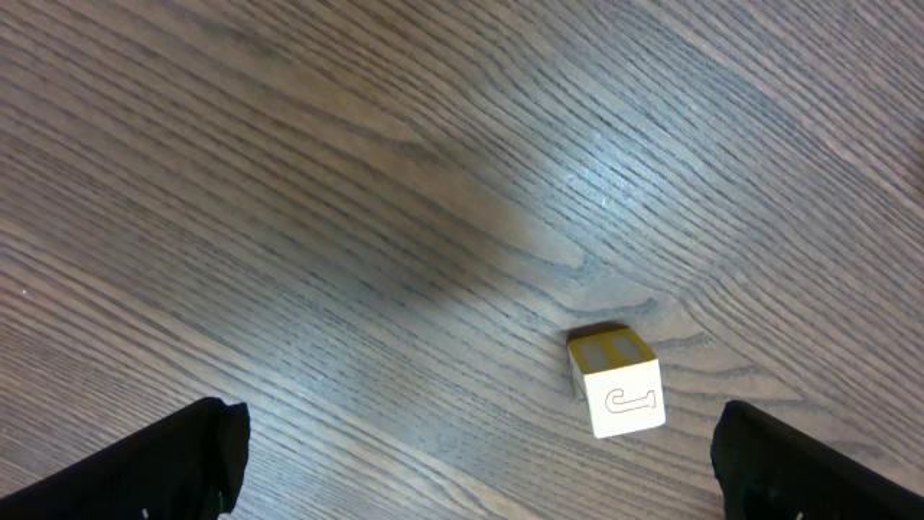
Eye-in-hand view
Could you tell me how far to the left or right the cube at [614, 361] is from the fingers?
Right 6.0 cm

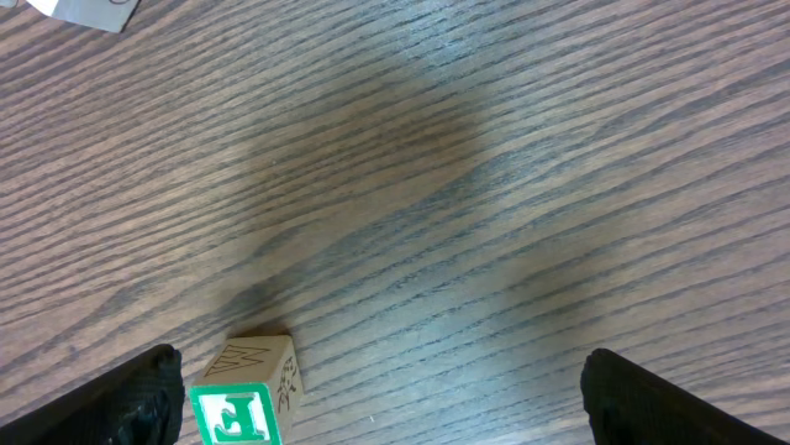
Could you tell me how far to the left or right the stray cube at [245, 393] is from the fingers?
Left 5.2 cm

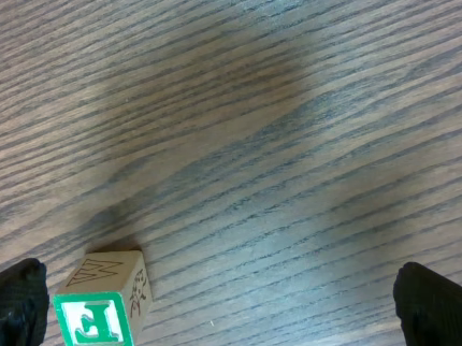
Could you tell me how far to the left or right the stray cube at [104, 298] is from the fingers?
Left 5.0 cm

